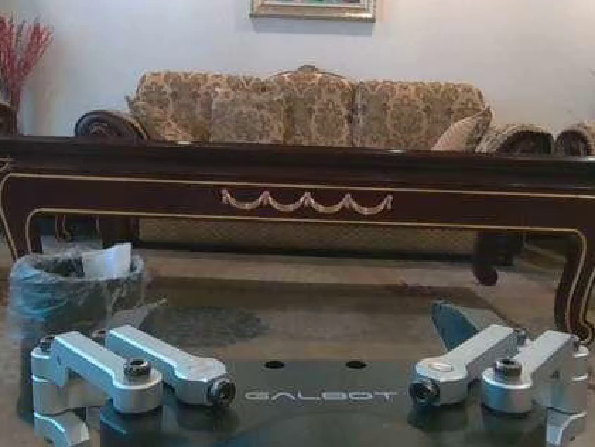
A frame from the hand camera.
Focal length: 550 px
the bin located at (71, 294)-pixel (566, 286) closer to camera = the bin located at (71, 294)
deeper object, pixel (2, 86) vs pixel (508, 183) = pixel (2, 86)
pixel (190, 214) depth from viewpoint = 1.5 m
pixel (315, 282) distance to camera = 2.2 m
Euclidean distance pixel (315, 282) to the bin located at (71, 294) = 1.3 m
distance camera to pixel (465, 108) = 3.2 m
